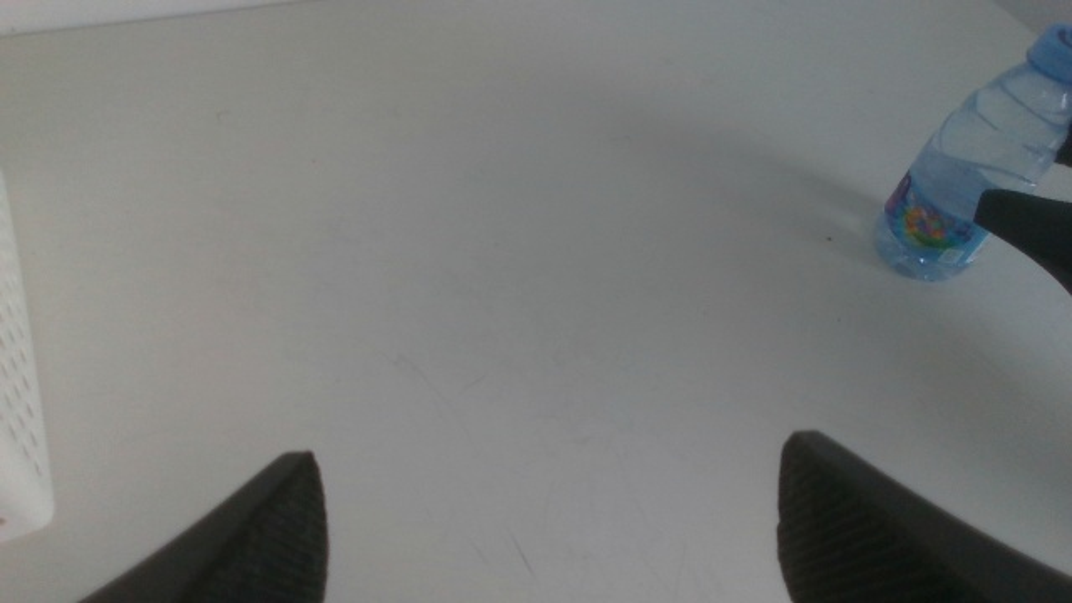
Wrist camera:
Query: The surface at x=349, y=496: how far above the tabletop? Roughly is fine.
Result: 0 centimeters.
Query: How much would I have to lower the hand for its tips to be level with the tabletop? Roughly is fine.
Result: 22 centimeters.
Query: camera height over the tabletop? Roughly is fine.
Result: 33 centimeters.
